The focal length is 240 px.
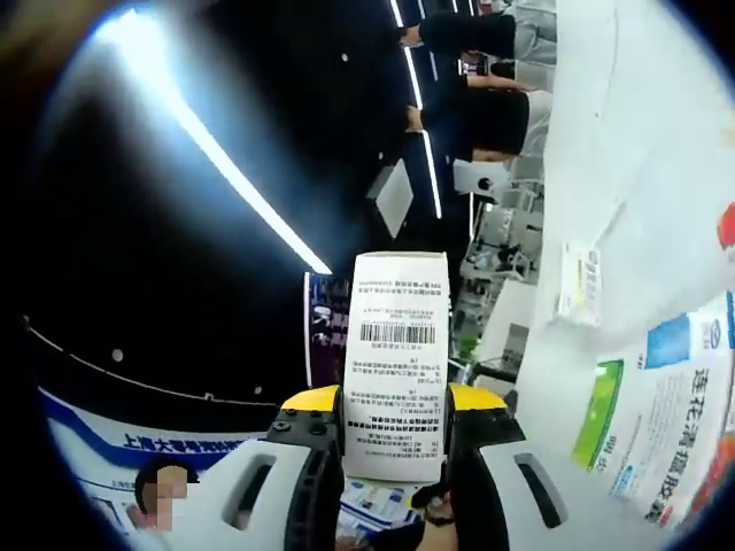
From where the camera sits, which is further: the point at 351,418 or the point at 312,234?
the point at 312,234

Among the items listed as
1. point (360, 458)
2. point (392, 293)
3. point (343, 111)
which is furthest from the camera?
point (343, 111)

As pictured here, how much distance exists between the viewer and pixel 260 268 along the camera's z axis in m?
2.084

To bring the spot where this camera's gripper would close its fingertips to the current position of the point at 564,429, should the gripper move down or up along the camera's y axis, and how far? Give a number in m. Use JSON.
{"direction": "down", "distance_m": 0.134}

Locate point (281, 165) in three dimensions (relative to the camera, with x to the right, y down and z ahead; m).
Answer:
(-1.037, -1.082, 1.967)

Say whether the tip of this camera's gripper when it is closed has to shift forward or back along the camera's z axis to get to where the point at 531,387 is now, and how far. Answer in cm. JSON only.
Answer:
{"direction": "forward", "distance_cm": 29.0}

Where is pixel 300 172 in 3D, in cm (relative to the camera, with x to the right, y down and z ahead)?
(-92.2, -108.6, 218.4)

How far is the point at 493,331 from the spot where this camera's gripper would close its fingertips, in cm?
197.8

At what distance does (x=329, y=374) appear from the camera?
3.415ft

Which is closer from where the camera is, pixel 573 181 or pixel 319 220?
pixel 573 181

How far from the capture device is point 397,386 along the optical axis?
99 millimetres

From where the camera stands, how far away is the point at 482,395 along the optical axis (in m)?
0.088

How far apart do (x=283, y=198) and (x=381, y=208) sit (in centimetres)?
151.5

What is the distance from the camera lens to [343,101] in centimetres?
227.2

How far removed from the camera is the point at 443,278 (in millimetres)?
120

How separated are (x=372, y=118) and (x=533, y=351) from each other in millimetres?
3337

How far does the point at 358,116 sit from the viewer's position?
2.561 metres

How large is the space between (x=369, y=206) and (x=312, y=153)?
1.204m

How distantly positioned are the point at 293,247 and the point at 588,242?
2.153 metres

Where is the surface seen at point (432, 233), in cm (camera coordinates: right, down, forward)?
(83.3, -91.5, 476.2)

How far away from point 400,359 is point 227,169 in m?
1.762

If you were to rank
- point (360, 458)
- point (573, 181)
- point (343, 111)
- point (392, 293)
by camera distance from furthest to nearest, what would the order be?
1. point (343, 111)
2. point (573, 181)
3. point (392, 293)
4. point (360, 458)

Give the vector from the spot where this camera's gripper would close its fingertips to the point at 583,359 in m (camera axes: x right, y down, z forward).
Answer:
(0.241, 0.050, 0.103)

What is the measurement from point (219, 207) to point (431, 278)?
2069mm

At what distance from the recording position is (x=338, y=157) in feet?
8.387

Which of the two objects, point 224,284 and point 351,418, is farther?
point 224,284

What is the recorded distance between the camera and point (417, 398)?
3.77 inches
